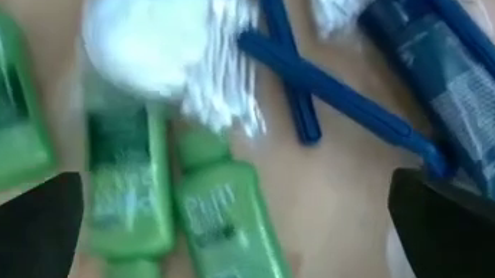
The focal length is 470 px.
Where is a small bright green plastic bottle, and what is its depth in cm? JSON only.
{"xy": [130, 232], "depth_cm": 18.2}
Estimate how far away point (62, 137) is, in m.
0.22
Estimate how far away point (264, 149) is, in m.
0.22
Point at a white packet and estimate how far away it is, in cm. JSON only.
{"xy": [166, 20], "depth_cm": 20.0}
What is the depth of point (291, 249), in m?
0.20
